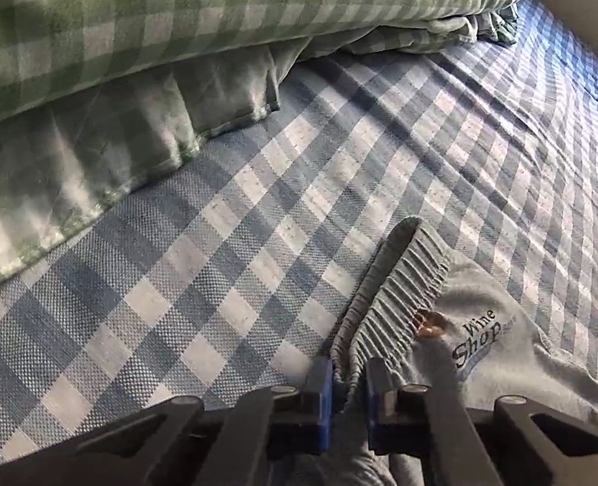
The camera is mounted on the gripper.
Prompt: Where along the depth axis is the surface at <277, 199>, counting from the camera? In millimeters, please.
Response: roughly 216 mm

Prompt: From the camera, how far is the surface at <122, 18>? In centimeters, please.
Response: roughly 12.6 cm

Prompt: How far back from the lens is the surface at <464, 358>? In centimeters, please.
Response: roughly 18.3 cm

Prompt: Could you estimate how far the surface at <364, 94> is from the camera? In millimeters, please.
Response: roughly 292 mm

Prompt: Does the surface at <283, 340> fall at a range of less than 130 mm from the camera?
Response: no

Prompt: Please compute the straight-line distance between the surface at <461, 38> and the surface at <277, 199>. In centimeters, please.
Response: roughly 23.5 cm

